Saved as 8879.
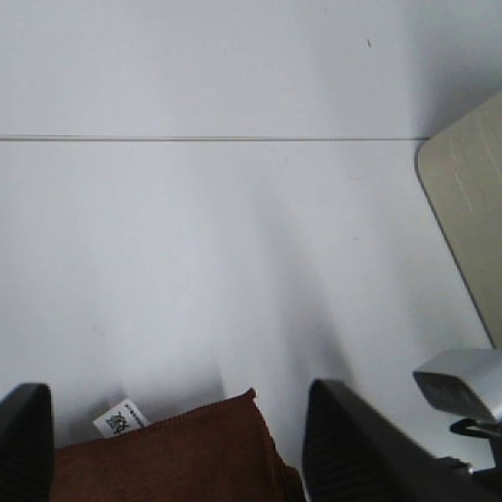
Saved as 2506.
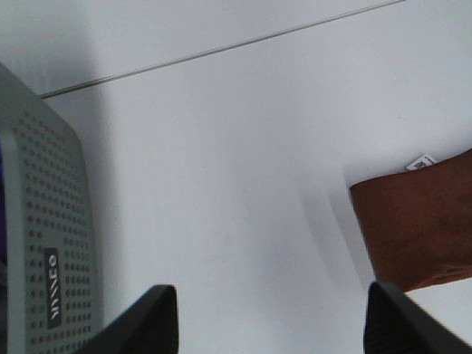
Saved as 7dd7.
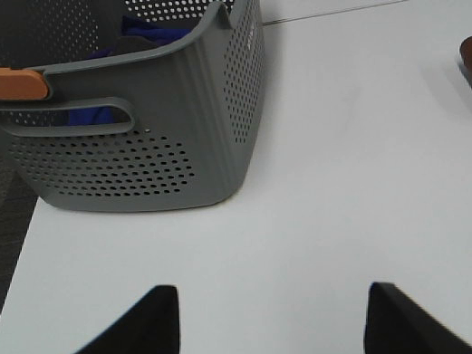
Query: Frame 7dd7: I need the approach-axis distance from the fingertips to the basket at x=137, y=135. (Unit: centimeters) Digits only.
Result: 27.7
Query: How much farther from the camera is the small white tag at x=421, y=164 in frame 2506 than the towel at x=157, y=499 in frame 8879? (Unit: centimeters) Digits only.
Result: 13.4
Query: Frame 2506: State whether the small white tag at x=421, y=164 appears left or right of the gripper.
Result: right
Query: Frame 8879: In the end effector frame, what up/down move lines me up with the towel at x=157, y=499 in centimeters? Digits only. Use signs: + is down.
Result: 15.2
